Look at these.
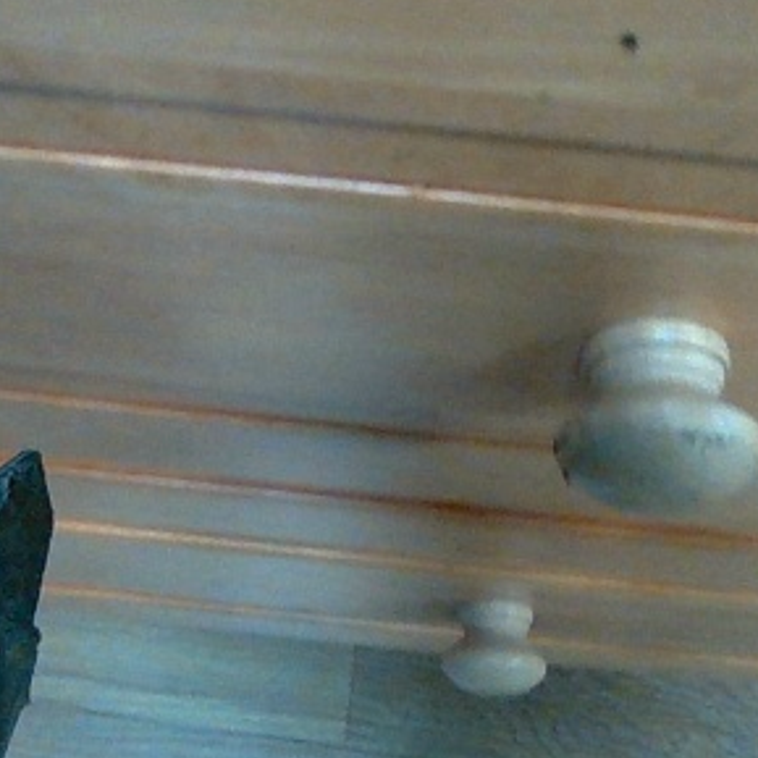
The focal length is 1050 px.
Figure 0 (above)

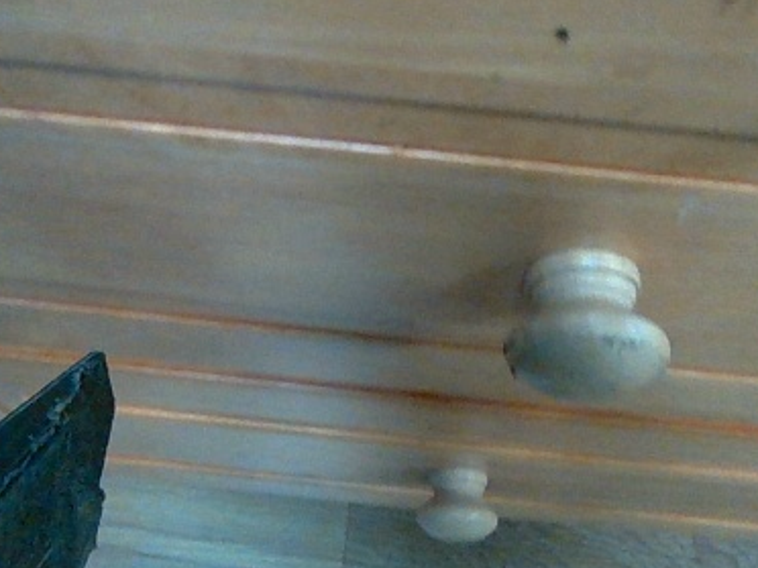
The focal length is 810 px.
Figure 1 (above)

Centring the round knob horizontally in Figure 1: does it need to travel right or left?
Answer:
left
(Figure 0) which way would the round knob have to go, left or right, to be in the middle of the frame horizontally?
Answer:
left
